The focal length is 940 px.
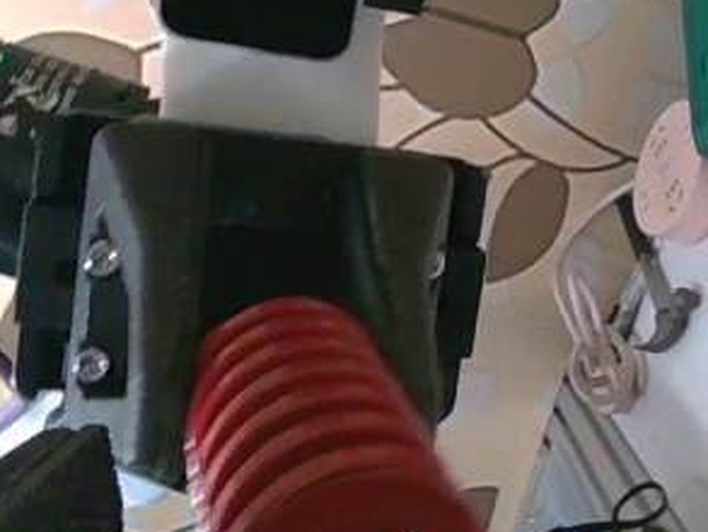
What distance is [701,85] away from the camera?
0.58 meters

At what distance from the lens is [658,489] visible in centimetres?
62.6

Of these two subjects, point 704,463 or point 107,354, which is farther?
point 704,463

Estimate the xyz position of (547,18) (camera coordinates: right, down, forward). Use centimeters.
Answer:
(15.0, -19.1, 70.3)

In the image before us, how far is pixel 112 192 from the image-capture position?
0.565ft

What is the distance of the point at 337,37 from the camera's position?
200mm

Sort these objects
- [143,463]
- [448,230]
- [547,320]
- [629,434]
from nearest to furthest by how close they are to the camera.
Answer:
1. [143,463]
2. [448,230]
3. [629,434]
4. [547,320]

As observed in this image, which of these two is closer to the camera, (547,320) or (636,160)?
(636,160)

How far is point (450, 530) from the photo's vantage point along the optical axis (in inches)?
4.00

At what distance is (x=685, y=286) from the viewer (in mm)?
643

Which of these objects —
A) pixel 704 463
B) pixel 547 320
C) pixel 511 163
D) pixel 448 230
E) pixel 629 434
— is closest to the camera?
pixel 448 230

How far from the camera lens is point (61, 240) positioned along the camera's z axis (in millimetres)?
209

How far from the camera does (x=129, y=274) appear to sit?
157 mm

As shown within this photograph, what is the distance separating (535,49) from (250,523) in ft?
2.16

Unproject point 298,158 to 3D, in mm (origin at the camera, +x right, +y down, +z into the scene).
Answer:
(-11, -22, 191)

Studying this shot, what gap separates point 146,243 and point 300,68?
0.214ft

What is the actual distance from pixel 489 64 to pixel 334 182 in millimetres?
553

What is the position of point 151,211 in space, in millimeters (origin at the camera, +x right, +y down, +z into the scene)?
(-34, -10, 164)

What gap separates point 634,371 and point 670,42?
25.9 centimetres

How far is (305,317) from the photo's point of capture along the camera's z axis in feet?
0.44

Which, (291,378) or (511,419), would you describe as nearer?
(291,378)

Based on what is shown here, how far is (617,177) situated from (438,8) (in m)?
0.20

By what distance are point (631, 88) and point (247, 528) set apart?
691mm
